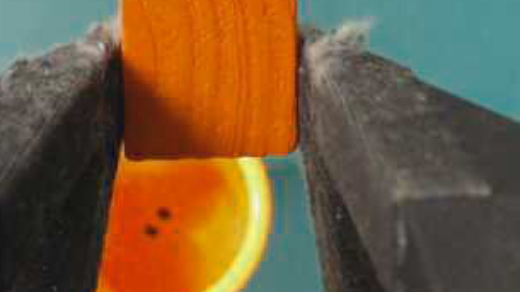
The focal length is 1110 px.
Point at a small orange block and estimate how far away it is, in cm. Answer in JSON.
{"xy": [208, 35], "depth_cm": 14.1}
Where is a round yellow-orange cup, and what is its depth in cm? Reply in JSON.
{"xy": [190, 219], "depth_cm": 31.0}
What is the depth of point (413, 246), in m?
0.093
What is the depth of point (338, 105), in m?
0.121
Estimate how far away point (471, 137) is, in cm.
10.6
